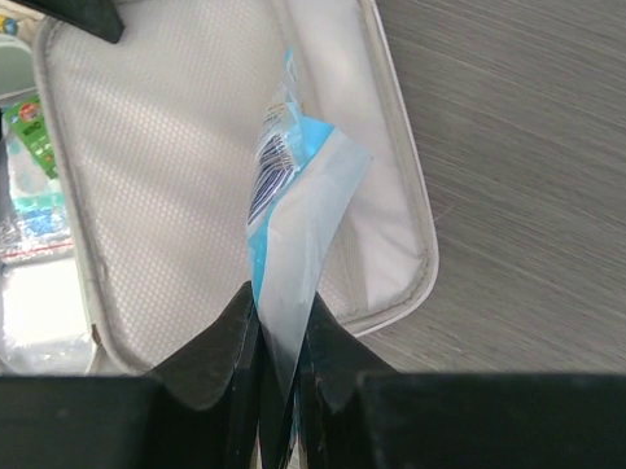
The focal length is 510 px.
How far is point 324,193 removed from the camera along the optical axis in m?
0.124

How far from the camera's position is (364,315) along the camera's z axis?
34.1cm

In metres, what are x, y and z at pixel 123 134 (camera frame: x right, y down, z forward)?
(-0.122, -0.064, 0.320)

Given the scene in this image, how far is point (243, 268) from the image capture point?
1.065 feet

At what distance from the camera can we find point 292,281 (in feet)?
0.379

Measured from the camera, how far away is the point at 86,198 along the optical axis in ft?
1.007

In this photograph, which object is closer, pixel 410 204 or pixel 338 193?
pixel 338 193

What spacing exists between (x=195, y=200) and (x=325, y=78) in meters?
0.133

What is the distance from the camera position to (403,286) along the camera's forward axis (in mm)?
352

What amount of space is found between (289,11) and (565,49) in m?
0.209

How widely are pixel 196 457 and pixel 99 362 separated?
0.373m

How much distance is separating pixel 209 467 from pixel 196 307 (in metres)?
0.260

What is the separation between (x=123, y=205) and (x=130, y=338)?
0.268ft

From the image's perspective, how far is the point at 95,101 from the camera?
32.0cm

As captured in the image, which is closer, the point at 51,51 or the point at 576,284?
the point at 51,51

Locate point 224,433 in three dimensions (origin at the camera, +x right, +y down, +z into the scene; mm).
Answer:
(-11, 25, 64)

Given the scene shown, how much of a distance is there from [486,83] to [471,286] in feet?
0.506

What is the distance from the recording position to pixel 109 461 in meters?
0.033

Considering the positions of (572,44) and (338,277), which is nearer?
(338,277)

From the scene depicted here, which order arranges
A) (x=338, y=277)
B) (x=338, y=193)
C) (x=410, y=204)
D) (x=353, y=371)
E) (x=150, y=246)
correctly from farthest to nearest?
(x=410, y=204) → (x=338, y=277) → (x=150, y=246) → (x=338, y=193) → (x=353, y=371)

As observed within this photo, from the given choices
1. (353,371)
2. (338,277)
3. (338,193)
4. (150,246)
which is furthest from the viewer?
(338,277)

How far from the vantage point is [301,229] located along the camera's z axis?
0.392 ft

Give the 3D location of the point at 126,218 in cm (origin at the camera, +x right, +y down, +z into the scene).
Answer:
(-11.6, -1.0, 30.9)
